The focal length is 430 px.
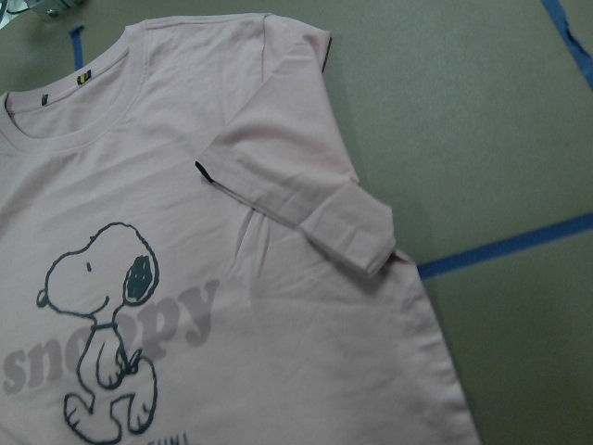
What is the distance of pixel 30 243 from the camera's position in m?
0.39

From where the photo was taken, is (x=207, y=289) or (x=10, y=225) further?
(x=10, y=225)

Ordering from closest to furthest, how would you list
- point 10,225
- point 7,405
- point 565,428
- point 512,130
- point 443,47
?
point 565,428 → point 512,130 → point 443,47 → point 7,405 → point 10,225

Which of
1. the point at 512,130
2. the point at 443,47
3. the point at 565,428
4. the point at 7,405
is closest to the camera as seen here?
the point at 565,428

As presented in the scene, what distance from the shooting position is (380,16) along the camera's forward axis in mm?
344

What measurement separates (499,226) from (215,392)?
22.3 centimetres

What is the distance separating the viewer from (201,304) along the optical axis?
12.74 inches

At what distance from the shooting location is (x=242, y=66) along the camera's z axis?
372mm

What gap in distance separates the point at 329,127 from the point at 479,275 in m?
0.15

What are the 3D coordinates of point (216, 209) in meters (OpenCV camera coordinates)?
(-0.065, -0.010, 0.342)

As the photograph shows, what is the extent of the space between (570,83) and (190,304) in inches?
12.18

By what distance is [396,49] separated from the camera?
33.2cm

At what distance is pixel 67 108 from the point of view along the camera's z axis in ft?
1.38

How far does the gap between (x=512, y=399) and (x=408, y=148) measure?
173mm

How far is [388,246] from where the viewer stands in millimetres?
281

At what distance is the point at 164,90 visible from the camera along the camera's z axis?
0.39 meters

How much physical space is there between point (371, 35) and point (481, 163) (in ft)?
0.45

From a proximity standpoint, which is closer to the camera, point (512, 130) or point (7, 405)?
point (512, 130)

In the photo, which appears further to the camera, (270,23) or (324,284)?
(270,23)

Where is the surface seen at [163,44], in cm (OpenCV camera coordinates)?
(-12.7, -16.7, 40.4)

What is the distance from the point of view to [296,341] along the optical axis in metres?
0.29

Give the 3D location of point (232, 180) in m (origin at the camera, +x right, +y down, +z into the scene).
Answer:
(-0.052, -0.033, 0.342)

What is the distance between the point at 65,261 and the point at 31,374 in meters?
0.10
